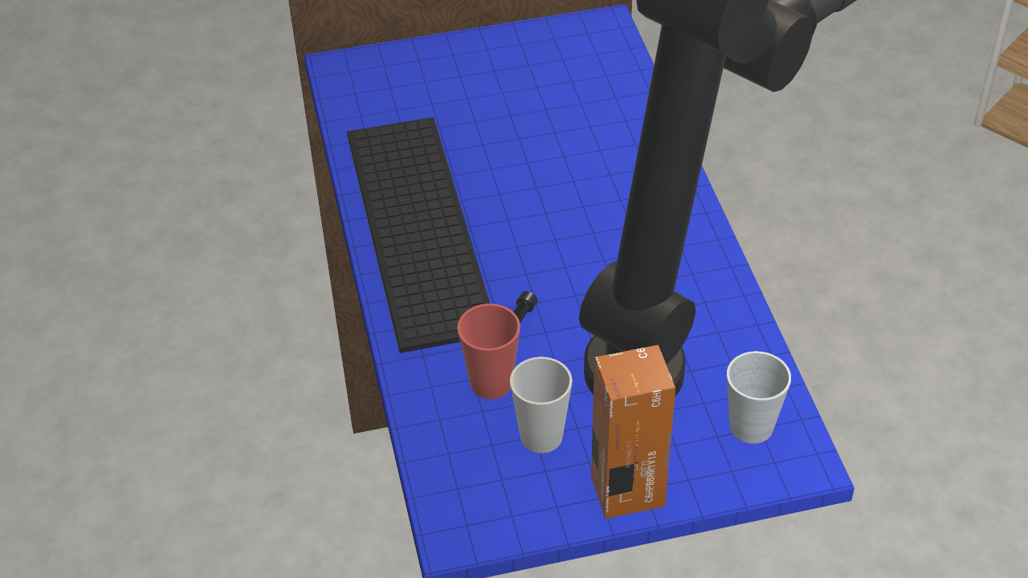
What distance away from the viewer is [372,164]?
2258 mm

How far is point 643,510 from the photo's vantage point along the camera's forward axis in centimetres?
185.2

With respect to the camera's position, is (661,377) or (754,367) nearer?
(661,377)

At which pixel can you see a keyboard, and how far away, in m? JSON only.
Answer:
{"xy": [417, 231], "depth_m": 2.160}

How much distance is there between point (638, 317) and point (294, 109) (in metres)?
2.135

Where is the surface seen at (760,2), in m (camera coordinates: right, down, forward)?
(0.257, -0.299, 1.647)

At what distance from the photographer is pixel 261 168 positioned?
3.689 metres

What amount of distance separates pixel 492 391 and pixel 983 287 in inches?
69.47

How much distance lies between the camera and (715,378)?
6.534 ft

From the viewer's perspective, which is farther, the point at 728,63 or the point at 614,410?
the point at 728,63

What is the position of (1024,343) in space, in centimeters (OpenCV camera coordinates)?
(105.9, 11.2, 327.6)

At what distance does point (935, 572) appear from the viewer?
289.8cm

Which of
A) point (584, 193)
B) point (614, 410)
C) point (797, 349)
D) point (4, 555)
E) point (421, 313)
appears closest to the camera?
point (614, 410)

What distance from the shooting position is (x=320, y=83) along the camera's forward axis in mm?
2407

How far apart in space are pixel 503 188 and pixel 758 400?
56.8cm

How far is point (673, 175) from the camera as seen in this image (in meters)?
1.749

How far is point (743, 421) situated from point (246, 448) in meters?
1.484

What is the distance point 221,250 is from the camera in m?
3.504
